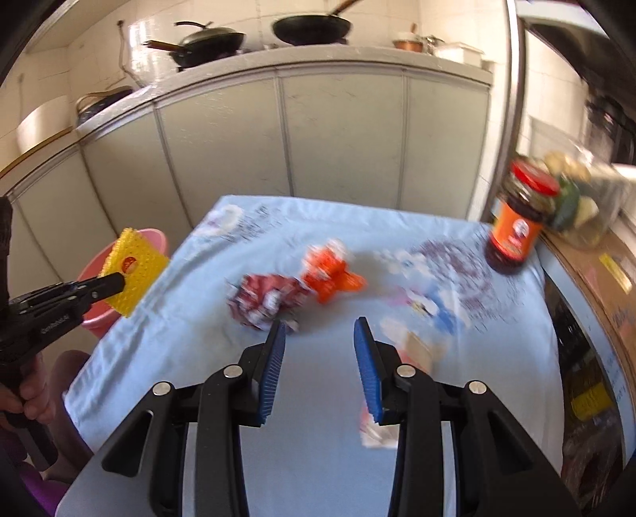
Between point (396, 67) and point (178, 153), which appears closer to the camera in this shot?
point (396, 67)

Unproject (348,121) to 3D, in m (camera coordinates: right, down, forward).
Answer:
(0.091, -0.438, 0.672)

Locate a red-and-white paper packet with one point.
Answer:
(373,431)

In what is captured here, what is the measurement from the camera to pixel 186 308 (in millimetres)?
251

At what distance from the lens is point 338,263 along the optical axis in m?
0.235

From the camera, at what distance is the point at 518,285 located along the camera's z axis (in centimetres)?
23.6

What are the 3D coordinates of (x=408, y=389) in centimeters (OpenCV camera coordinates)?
(2.9, 4.2, 6.8)

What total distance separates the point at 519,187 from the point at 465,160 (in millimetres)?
776

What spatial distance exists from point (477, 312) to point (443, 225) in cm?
14.1

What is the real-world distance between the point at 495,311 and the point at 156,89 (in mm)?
931

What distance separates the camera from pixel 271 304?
20.3 centimetres

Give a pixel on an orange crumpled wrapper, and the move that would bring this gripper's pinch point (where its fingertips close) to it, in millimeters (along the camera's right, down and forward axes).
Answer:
(329, 273), offset (9, -26, 101)

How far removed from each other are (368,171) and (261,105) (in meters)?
0.419

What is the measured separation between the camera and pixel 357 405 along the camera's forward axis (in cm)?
17.2

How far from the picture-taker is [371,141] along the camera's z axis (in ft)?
2.375

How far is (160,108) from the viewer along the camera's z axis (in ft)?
1.740

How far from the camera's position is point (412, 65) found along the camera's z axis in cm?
53.6

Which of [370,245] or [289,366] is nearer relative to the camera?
[289,366]

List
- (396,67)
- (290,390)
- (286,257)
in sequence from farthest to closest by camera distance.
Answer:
(396,67)
(286,257)
(290,390)
